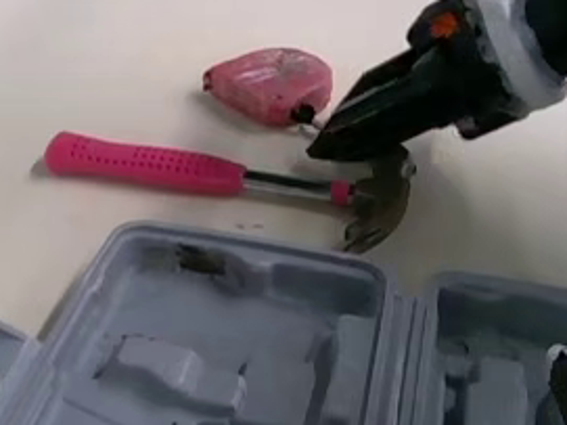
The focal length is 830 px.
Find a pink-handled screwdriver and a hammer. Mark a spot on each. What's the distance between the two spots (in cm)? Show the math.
Pink-handled screwdriver: at (176, 170), depth: about 39.9 cm
Hammer: at (375, 197), depth: about 37.4 cm
Difference in the image plane: about 9.2 cm
Depth difference = 39.9 - 37.4 = 2.5 cm
Total distance = sqrt(difference in the image plane^2 + depth difference^2) = sqrt(9.2^2 + 2.5^2) = 9.5 cm
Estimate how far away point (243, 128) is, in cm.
44.0
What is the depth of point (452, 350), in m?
0.304
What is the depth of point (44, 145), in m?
0.438
